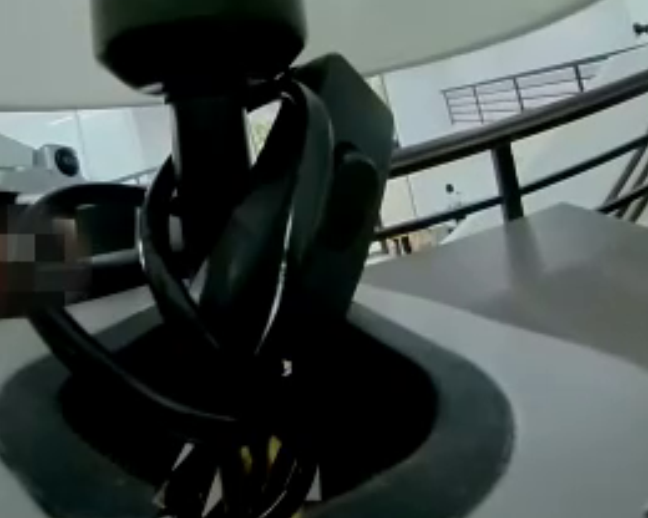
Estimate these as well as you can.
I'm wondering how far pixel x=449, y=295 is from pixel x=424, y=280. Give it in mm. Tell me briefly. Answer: The distance is about 107 millimetres.
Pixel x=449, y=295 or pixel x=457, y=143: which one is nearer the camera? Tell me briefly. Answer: The closer one is pixel x=449, y=295.
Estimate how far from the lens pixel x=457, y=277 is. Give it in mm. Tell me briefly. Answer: Roughly 897 millimetres from the viewpoint.
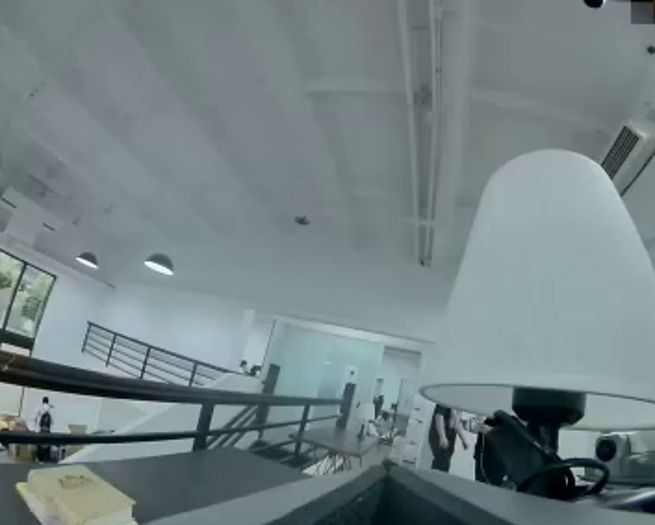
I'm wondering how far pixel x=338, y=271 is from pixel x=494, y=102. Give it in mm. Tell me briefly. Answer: The distance is about 3455 millimetres.
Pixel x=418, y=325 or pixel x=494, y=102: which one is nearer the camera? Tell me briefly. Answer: The closer one is pixel x=494, y=102.
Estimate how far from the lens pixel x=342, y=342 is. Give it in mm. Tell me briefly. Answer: Roughly 5341 millimetres from the viewpoint.
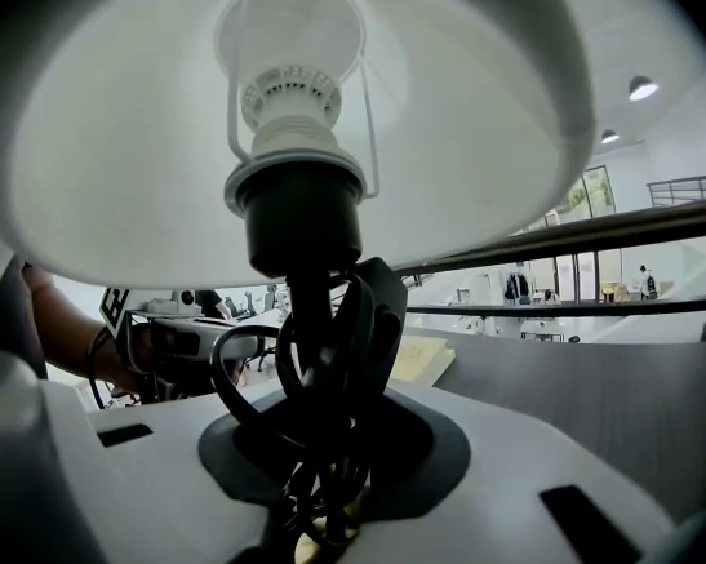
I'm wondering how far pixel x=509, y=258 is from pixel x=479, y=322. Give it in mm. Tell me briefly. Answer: The distance is about 4458 millimetres.
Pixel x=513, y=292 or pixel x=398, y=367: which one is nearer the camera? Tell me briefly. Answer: The closer one is pixel x=398, y=367.
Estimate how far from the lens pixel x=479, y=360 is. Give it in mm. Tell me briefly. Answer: Roughly 441 millimetres from the viewpoint.
